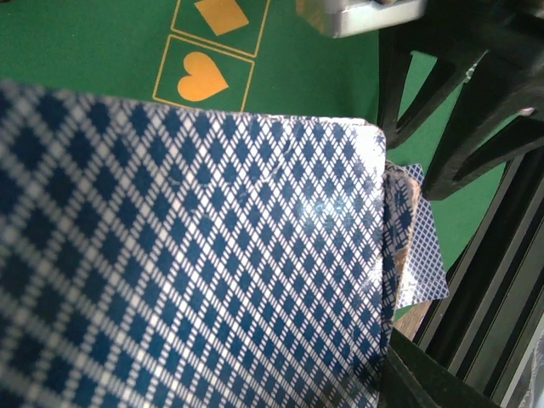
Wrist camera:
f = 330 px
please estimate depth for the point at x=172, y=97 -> 8.1 inches
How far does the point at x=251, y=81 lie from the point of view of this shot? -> 8.6 inches
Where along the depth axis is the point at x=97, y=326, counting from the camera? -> 1.5 inches
